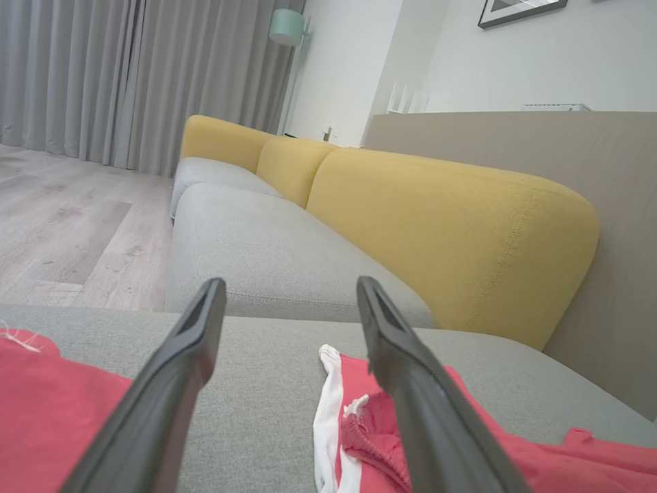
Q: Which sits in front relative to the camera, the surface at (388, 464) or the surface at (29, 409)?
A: the surface at (29, 409)
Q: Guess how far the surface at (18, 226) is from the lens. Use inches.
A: 49.3 inches
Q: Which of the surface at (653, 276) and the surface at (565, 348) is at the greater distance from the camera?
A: the surface at (565, 348)
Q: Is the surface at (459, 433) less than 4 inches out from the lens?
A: yes
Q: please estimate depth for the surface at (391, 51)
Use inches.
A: 73.2 inches
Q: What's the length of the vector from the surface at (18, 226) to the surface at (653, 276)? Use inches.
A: 81.4 inches
